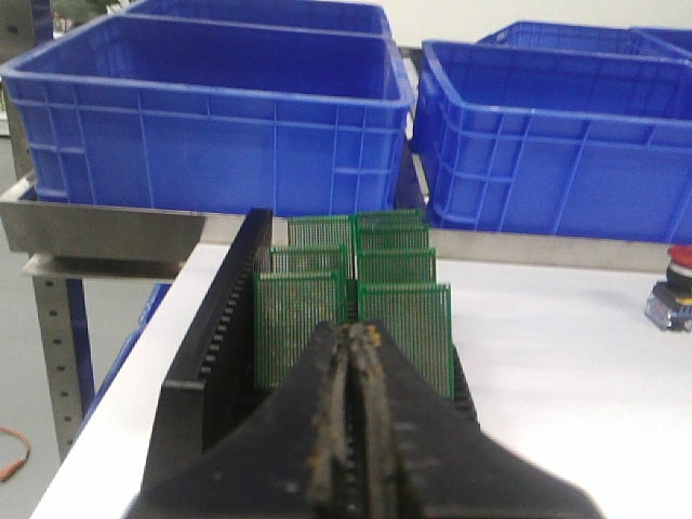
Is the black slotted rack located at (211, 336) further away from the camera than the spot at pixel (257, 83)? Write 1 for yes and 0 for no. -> 0
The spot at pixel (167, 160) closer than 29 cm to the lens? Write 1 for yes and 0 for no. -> 0
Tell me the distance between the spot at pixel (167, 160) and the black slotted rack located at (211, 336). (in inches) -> 13.5
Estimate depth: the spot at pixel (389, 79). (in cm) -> 70.4
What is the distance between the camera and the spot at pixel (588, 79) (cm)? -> 83.7
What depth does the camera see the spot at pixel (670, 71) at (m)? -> 0.832
